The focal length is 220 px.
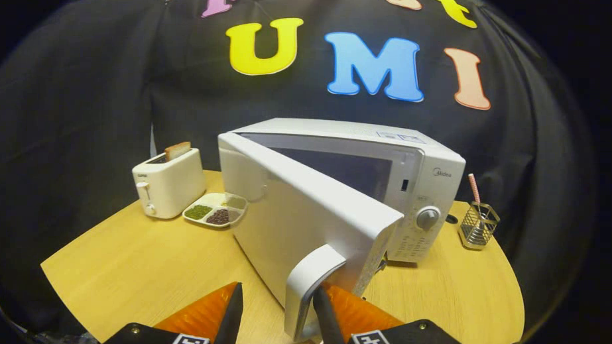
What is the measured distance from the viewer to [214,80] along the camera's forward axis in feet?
2.43

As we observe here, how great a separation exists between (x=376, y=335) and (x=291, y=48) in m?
0.85

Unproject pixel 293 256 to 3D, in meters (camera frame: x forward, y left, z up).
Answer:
(0.187, 0.010, -0.090)

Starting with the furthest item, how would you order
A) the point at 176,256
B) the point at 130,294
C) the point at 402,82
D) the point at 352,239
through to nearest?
the point at 402,82, the point at 176,256, the point at 130,294, the point at 352,239

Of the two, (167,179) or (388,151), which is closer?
(388,151)

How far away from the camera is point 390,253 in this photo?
357mm

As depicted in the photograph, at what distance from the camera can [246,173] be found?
0.24 meters

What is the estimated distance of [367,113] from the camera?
69.2cm

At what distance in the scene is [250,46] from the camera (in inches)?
26.95

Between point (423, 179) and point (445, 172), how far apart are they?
4.0 cm

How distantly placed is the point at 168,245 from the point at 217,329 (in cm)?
41.5

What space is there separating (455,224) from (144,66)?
55.30 inches

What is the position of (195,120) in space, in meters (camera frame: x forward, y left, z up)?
(0.798, 0.447, 0.262)

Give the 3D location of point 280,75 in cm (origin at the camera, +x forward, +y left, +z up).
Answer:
(70.5, 7.7, 39.8)

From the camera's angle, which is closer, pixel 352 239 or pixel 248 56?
pixel 352 239

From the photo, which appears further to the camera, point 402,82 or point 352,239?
point 402,82

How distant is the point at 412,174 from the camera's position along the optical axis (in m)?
0.31

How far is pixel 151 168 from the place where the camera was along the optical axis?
1.422 feet

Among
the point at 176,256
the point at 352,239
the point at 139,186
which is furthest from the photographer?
the point at 139,186

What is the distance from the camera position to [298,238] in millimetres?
173

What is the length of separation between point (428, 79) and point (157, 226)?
0.99 meters

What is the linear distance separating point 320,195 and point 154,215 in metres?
0.52

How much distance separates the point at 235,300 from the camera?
0.329 feet
